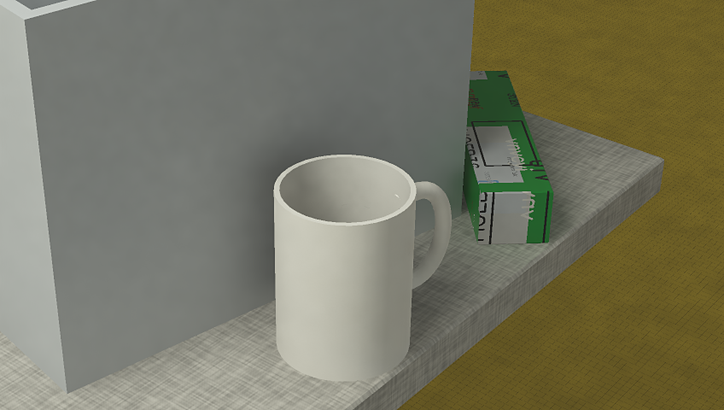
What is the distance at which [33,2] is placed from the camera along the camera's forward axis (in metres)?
1.098

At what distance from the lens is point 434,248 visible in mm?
811

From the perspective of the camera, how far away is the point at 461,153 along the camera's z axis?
0.899m

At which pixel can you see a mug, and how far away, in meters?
(349,264), 0.729 meters

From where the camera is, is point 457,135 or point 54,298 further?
point 457,135

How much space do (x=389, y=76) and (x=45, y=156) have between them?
230 mm

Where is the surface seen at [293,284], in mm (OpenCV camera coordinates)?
(-37, 43, 749)

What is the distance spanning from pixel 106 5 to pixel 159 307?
0.611 feet

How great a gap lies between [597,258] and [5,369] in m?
1.490

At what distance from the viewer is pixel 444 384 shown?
1.871 metres

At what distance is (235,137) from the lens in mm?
761

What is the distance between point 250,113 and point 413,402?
1.128 metres

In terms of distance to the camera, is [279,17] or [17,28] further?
[279,17]

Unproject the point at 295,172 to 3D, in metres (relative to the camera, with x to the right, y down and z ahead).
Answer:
(-0.037, -0.018, 0.771)

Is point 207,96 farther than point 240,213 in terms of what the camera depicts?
No

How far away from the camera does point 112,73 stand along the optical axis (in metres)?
0.688

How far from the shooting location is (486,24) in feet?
9.640

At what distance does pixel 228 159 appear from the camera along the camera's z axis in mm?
764
